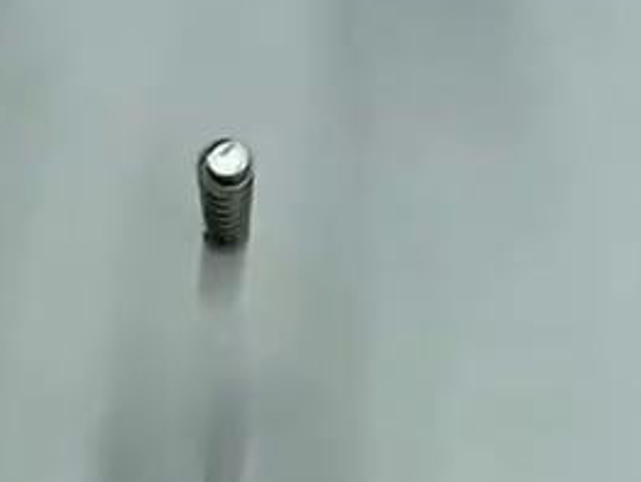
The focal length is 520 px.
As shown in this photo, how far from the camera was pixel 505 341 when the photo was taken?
0.196m

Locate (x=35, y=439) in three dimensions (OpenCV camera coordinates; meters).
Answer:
(-0.098, 0.068, 0.150)

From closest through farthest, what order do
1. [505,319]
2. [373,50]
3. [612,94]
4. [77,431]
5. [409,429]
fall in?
[77,431] → [409,429] → [505,319] → [373,50] → [612,94]

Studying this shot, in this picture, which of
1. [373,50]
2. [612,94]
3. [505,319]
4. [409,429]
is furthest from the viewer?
[612,94]

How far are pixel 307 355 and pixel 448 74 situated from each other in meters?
0.150

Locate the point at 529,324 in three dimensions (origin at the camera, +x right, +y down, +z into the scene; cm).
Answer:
(8.8, 3.0, 20.1)

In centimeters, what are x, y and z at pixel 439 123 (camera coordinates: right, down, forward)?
(5.4, -5.3, 22.5)

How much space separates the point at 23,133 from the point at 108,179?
0.047 m

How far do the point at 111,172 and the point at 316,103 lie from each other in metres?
0.089

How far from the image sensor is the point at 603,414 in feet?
0.643

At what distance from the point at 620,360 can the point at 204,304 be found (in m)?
0.186

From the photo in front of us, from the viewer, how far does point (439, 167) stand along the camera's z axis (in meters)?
0.216

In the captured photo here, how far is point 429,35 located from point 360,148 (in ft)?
0.273

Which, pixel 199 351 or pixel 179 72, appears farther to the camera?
pixel 179 72

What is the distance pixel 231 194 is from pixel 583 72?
0.770 ft

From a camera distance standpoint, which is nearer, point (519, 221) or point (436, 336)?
point (436, 336)

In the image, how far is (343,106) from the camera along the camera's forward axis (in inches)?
8.57

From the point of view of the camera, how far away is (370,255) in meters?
0.196

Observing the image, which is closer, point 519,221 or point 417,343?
point 417,343

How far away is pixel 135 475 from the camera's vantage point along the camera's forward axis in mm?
153

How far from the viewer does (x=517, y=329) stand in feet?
0.654

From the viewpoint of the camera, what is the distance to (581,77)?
10.27 inches

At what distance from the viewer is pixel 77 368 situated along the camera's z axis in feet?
0.530
